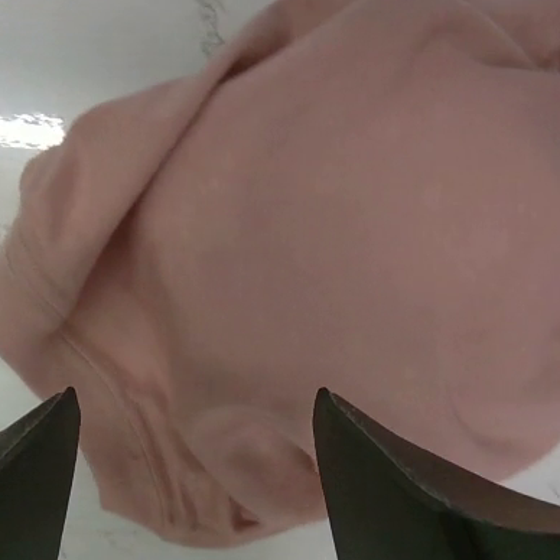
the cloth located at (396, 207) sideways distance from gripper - Right by 7.0 centimeters.
